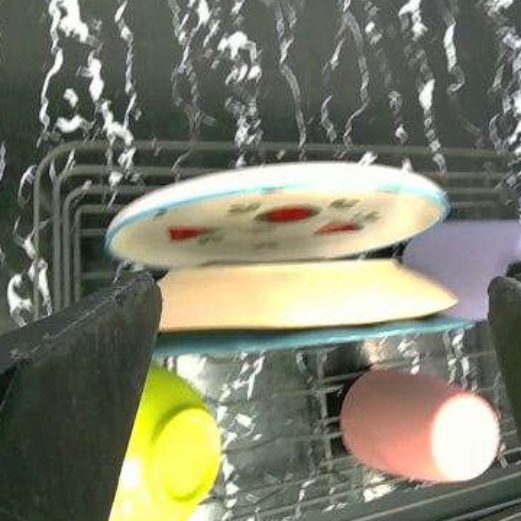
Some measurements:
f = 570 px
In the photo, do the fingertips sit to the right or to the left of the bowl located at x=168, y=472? right
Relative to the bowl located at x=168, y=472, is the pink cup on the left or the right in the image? right
